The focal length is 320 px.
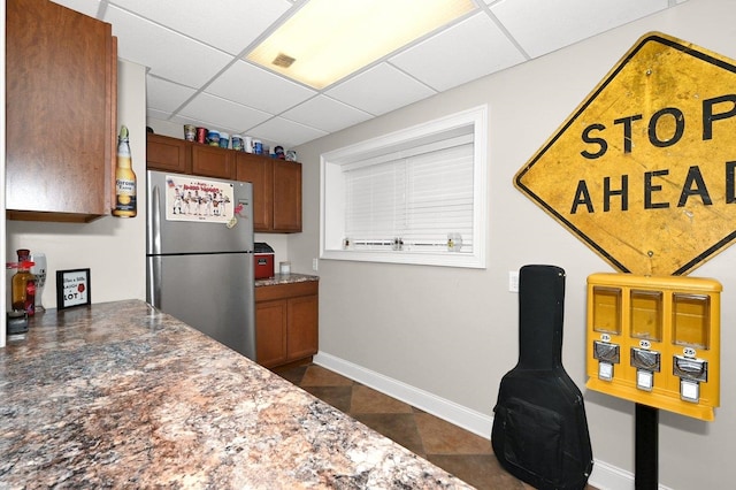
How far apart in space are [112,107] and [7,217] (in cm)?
87

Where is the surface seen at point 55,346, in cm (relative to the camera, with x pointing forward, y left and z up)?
(108, 104, -34)

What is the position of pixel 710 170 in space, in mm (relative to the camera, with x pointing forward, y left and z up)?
(1452, -1537, 333)

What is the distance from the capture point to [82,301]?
5.78ft

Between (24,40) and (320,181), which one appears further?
(320,181)

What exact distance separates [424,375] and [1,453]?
7.88ft

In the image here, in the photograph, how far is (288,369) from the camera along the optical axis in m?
3.33

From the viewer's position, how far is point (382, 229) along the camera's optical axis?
3199 millimetres

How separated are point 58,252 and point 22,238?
6.0 inches

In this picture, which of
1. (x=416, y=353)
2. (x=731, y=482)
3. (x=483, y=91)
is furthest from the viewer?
(x=416, y=353)

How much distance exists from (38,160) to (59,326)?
668 millimetres

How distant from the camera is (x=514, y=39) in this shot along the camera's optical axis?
1791mm

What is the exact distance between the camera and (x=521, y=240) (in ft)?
6.74

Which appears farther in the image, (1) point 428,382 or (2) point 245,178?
(2) point 245,178

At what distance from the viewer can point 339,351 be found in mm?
3264

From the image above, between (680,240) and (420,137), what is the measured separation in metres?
1.72

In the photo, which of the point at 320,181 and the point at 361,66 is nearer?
the point at 361,66

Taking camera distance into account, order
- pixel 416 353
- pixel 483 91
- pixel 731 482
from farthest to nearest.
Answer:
pixel 416 353, pixel 483 91, pixel 731 482

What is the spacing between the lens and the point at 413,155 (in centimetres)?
291

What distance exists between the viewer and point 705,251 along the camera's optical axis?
1476 millimetres

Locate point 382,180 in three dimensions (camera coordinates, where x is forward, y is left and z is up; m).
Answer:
(3.20, -0.14, 0.64)

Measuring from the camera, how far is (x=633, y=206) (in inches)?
65.2

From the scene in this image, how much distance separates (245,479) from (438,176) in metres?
2.57
